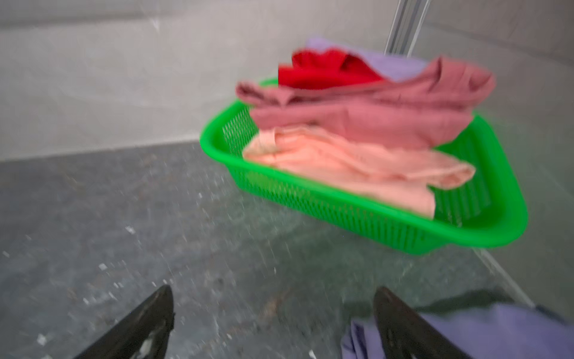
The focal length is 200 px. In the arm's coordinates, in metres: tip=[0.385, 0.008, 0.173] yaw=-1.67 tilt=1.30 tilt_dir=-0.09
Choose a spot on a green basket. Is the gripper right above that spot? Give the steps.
Green basket: pixel (481, 216)
Where the gripper would land: (281, 356)
Error right in the picture ≈ 0.210 m
Error up in the picture ≈ 0.089 m
Picture right, in the arm's axes = (cos(yaw), sin(yaw)) = (cos(-1.67), sin(-1.67)) = (-0.099, -0.995)
Picture up, in the arm's axes = (-sin(yaw), cos(yaw)) = (0.995, -0.099)
Move = error right * picture right + error up * picture up = 0.210 * (-0.099, -0.995) + 0.089 * (0.995, -0.099) = (0.068, -0.218) m
Goal = tip + move = (0.385, 0.008) + (0.068, -0.218) = (0.453, -0.210) m
Distance to move = sqrt(0.068^2 + (-0.218)^2) = 0.228 m
Lined up (within 0.02 m)? 0.228 >= 0.02, so no
